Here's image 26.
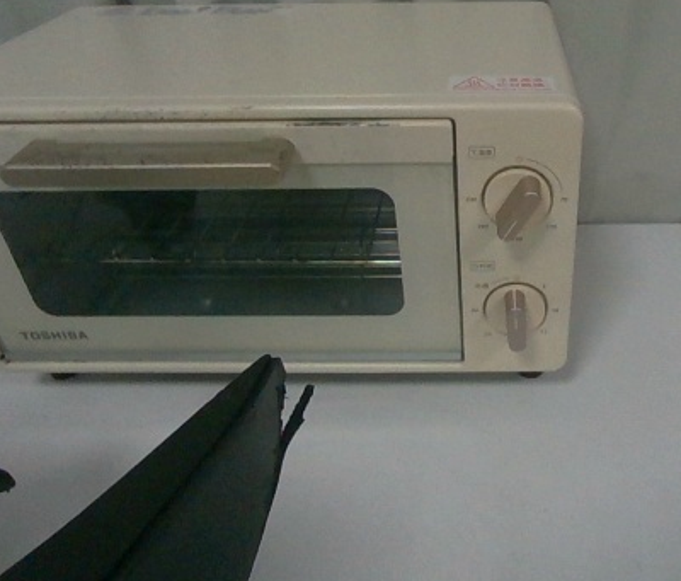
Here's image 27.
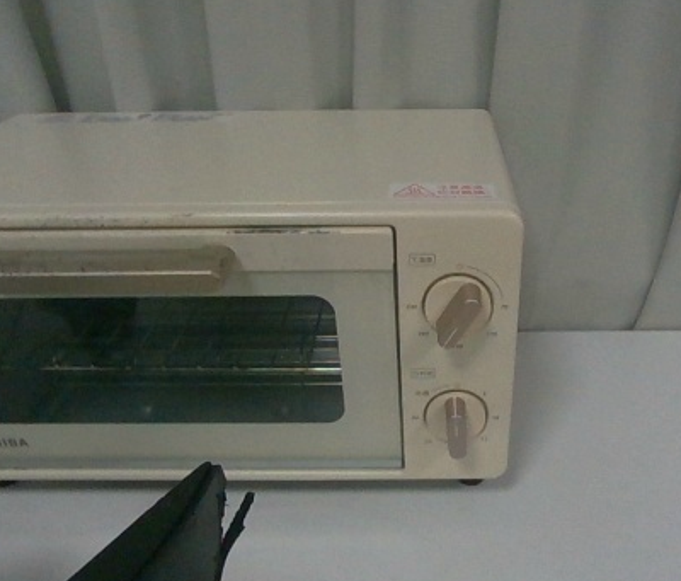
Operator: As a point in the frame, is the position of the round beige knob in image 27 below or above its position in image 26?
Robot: below
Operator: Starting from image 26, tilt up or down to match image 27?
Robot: up
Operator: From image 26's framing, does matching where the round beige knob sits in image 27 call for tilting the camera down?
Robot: no
